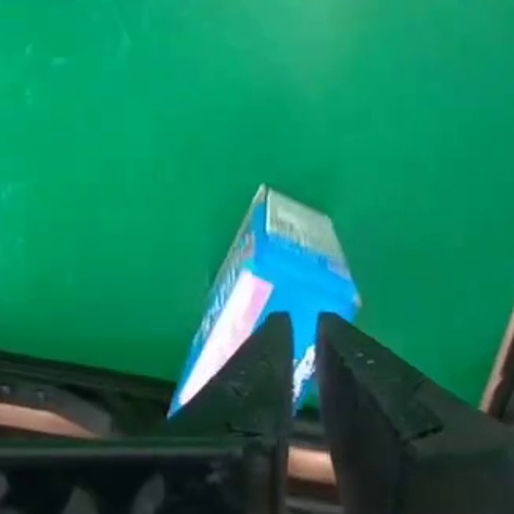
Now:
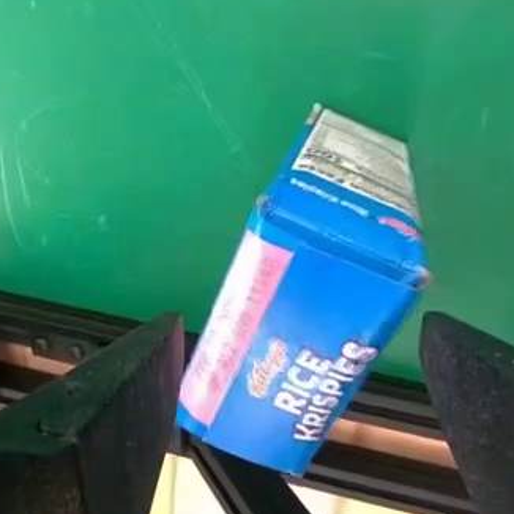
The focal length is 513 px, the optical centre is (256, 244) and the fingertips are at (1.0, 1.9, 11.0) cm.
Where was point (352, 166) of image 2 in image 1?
[301, 231]
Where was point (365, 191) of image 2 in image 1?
[314, 247]
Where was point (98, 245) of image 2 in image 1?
[63, 299]
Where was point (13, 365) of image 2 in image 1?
out of view
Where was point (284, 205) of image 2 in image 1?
[267, 253]
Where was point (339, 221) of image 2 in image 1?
[307, 268]
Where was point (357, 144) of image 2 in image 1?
[300, 216]
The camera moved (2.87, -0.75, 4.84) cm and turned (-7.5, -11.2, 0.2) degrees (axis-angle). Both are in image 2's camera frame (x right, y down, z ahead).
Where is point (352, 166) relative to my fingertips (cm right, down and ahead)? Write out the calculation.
In image 1: (301, 231)
Lens distortion: small
Corrected for the turn = (301, 231) rotated by (7.5, 11.2, -0.2) degrees = (406, 161)
Parallax in x = 406 − 352 = 54 px
Pixels from centre = 406 − 256 = 150 px
Depth = (focal length × move right − pixels from centre × move ahead) / parallax = (513 × 2.87 − 150 × 4.84) / 54 = (1472.31 − 726) / 54 = 746.31 / 54 = 13.8 cm
Right of the camera = (x − centre x) × depth / focal length = (352 − 256) × 13.8 / 513 = 2.6 cm
Down from the camera = (y − centre y) × depth / focal length = (166 − 244) × 13.8 / 513 = -2.1 cm
Offset = (right, down, depth) − fingertips = (2.6, -2.1, 13.8) − (1.0, 1.9, 11.0) = (1.6, -4.0, 2.8) cm
Between the fingers? no
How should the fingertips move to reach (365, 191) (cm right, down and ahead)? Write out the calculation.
In image 1: (314, 247)
Lens distortion: small
Corrected for the turn = (314, 247) rotated by (7.5, 11.2, -0.2) degrees = (420, 178)
Parallax in x = 420 − 365 = 55 px
Pixels from centre = 420 − 256 = 164 px
Depth = (focal length × move right − pixels from centre × move ahead) / parallax = (513 × 2.87 − 164 × 4.84) / 55 = (1472.31 − 793.76) / 55 = 678.55 / 55 = 12.3 cm
Right of the camera = (x − centre x) × depth / focal length = (365 − 256) × 12.3 / 513 = 2.6 cm
Down from the camera = (y − centre y) × depth / focal length = (191 − 244) × 12.3 / 513 = -1.3 cm
Offset = (right, down, depth) − fingertips = (2.6, -1.3, 12.3) − (1.0, 1.9, 11.0) = (1.6, -3.2, 1.3) cm
Between the fingers? no
